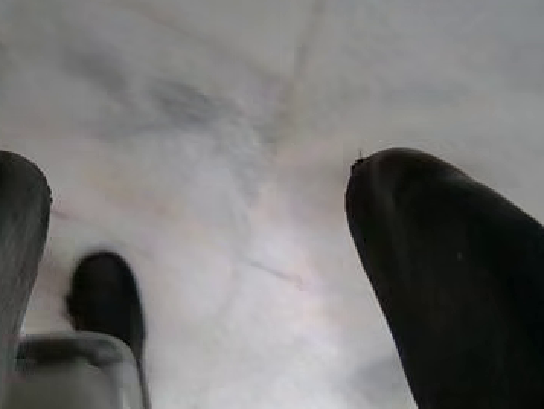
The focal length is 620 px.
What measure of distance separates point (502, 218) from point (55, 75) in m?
0.59

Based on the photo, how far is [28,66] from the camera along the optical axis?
589mm

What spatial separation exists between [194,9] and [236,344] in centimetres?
34.3

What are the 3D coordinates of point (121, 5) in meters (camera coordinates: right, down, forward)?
(-0.148, -0.194, 0.605)

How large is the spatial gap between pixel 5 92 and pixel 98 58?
0.318 ft

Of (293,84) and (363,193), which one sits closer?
(363,193)

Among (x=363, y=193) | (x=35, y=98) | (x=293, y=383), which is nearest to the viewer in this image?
(x=363, y=193)

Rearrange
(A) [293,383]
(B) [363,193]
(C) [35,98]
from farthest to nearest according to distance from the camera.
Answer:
(A) [293,383] > (C) [35,98] > (B) [363,193]

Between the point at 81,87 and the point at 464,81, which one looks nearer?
the point at 81,87

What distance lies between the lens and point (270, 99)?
2.104 feet

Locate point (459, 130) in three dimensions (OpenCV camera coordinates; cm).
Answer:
(19.5, -7.6, 68.3)

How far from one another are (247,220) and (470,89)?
0.891 feet

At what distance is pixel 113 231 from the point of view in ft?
2.02

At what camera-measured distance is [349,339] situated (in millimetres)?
666

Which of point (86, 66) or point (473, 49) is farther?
point (473, 49)

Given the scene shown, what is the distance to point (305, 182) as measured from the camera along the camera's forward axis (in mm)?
652

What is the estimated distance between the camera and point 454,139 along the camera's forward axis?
68.3 cm

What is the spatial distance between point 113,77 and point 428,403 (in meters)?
0.57

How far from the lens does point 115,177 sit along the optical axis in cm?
61.2

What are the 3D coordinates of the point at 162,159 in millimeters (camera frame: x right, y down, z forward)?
(-112, -45, 621)

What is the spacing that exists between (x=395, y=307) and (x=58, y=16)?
0.58 meters

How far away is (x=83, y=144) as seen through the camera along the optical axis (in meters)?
0.60

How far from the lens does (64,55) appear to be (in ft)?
1.95
